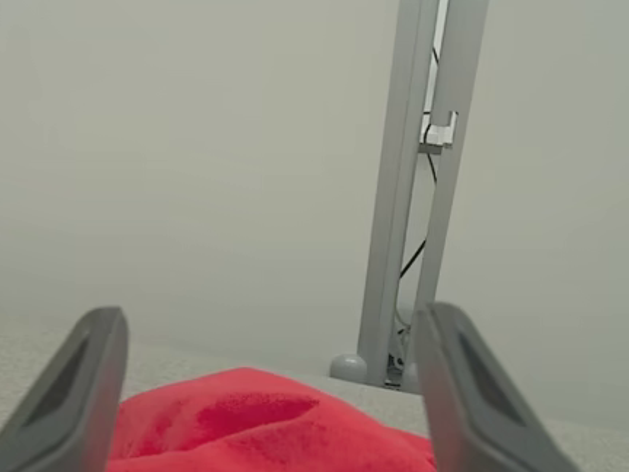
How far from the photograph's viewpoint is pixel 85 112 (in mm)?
702

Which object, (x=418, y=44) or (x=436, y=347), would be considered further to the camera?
(x=418, y=44)

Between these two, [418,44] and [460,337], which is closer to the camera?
[460,337]

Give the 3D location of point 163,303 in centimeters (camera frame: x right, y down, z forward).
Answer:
(-16.2, 7.2, 75.6)

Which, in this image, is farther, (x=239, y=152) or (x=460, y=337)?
(x=239, y=152)

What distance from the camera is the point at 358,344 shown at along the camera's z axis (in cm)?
74.4

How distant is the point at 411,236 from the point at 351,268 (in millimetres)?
66

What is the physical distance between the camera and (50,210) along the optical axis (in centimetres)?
73.9

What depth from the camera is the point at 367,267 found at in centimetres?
71.6

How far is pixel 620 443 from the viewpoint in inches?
16.53

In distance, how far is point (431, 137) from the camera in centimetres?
67.3

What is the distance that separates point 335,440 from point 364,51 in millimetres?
510

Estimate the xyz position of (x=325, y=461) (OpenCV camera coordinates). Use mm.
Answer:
(3, 60, 191)

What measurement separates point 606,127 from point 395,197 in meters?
0.191

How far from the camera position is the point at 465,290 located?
0.706 m

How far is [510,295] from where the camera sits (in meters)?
0.702

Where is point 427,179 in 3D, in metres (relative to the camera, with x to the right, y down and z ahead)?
(0.105, -0.053, 0.687)

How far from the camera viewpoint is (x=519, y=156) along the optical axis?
661 millimetres

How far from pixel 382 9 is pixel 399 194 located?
0.168m

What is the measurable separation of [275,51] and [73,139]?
0.736ft

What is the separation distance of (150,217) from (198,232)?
0.052 m
